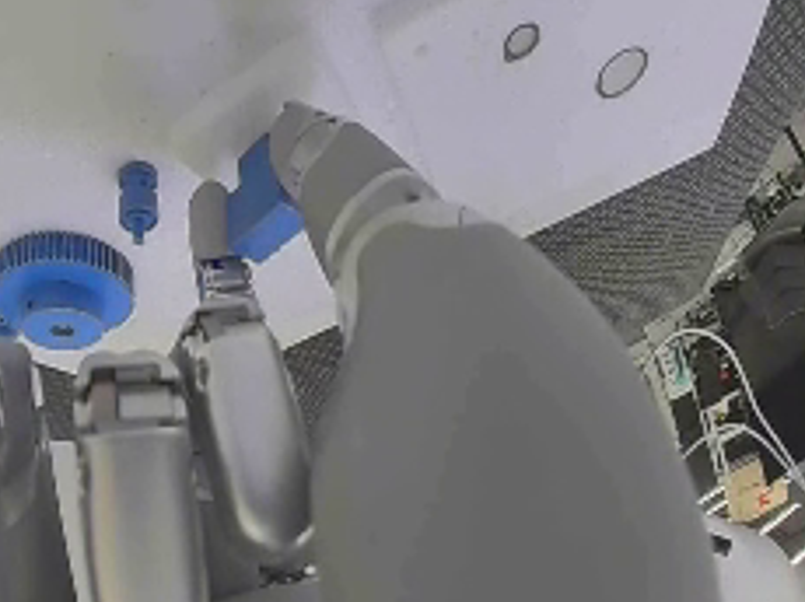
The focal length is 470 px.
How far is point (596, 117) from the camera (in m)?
0.172
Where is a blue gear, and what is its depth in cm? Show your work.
Pixel: (54, 285)
Edge pixels: (61, 232), (61, 348)
Size in pixels = 348 − 232 = 116 px
Actual size ≈ 4.3 cm
Distance = focal length × actual size ÷ size in pixels = 470 × 4.3 ÷ 116 = 17.4 cm
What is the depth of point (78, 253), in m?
0.166
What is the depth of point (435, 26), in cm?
12.5
